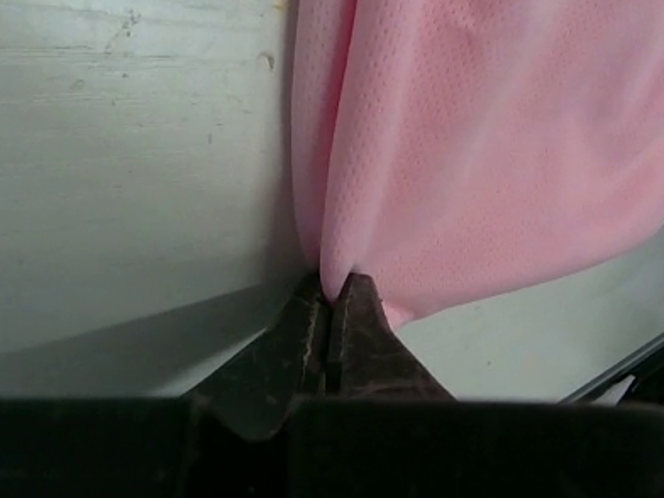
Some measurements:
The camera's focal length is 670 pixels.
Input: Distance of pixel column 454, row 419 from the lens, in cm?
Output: Depth: 3.4 cm.
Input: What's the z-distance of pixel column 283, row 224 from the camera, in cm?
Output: 13.3 cm.
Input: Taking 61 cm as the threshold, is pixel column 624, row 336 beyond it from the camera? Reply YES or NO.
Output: NO.
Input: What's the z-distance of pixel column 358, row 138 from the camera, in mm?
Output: 119 mm, roughly.
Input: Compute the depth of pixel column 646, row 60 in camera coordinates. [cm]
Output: I'd estimate 17.1 cm.
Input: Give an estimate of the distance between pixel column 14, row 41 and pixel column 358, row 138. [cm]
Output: Close to 5.8 cm.
